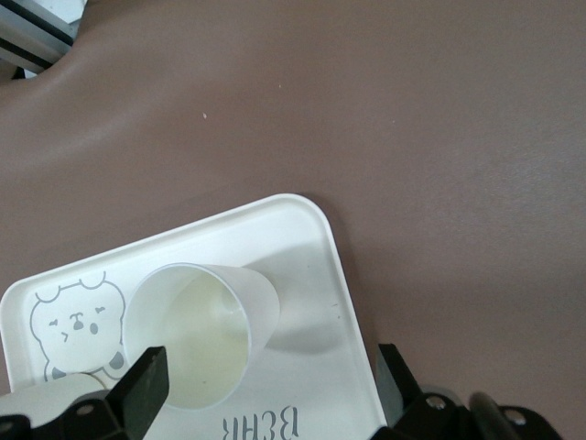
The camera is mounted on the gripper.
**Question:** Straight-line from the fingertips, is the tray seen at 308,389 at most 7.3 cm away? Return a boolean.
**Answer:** False

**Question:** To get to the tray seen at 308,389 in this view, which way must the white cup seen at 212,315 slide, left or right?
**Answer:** right

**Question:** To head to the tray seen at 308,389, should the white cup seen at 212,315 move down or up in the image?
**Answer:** down

